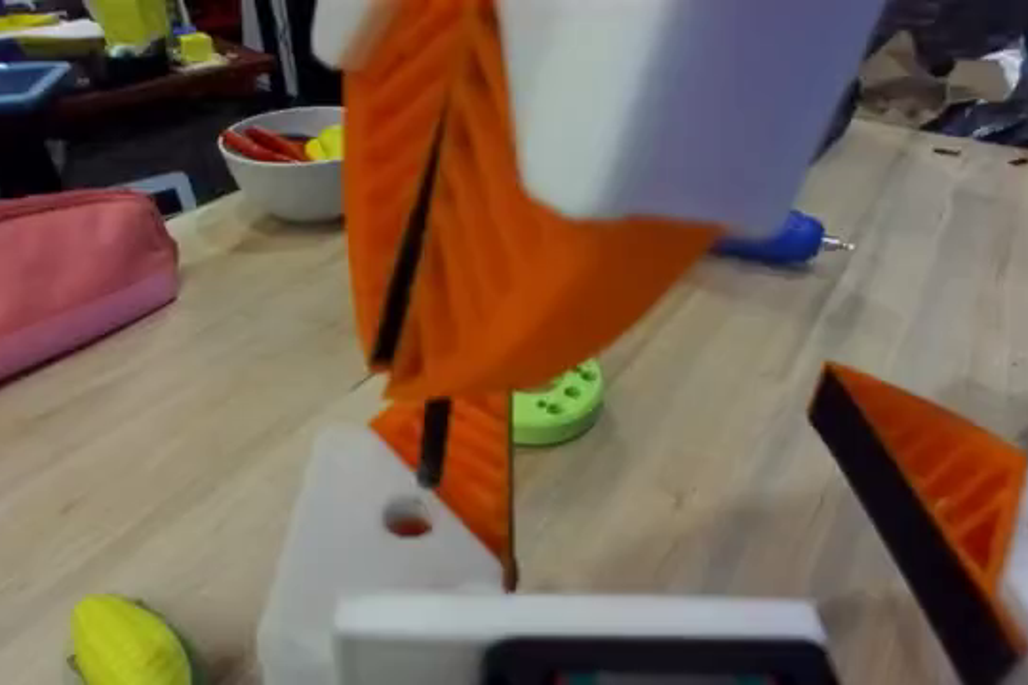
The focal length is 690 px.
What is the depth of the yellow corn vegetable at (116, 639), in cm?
28.7
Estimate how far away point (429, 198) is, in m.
0.13
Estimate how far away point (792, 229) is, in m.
0.55
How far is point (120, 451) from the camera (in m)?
0.41
